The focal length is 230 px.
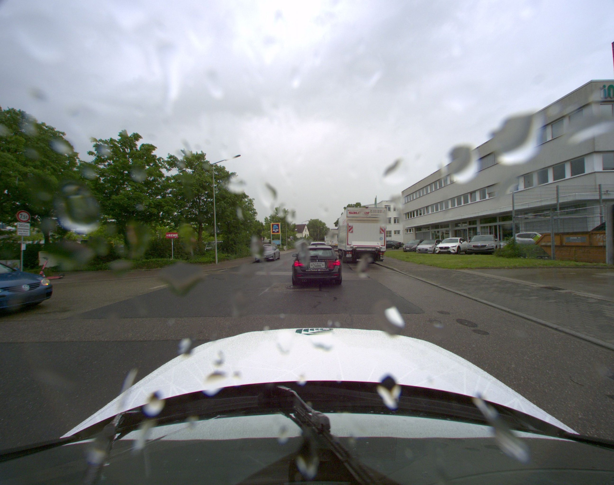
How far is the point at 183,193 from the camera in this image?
18.2m

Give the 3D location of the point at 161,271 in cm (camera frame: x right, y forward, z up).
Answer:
(-992, 1523, -196)

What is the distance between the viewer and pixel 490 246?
16.6 meters

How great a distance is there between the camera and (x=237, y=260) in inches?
913

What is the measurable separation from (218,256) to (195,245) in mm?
2181

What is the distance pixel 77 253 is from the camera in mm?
15659

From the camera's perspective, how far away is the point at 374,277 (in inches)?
403

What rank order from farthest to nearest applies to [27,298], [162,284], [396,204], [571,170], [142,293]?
[396,204] → [571,170] → [162,284] → [142,293] → [27,298]

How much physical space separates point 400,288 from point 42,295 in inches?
395

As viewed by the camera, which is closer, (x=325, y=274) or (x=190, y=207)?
(x=325, y=274)

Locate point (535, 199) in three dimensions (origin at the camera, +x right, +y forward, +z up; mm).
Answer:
(20722, 21230, 3807)

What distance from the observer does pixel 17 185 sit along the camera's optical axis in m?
9.92

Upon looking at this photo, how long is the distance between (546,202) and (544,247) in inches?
363

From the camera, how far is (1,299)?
17.3 ft

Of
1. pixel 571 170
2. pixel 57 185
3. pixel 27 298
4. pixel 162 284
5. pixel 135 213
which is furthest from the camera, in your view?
pixel 571 170

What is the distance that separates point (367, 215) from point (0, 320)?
48.3 feet

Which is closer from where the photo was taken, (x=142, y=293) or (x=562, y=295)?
(x=562, y=295)

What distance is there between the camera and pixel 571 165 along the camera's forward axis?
60.5 feet

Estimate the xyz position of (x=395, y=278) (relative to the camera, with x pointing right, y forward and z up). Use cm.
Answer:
(356, 974, -156)

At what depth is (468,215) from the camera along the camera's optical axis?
91.0ft

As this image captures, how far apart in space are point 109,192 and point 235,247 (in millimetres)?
11218

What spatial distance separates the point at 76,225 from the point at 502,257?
32182mm

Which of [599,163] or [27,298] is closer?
[27,298]
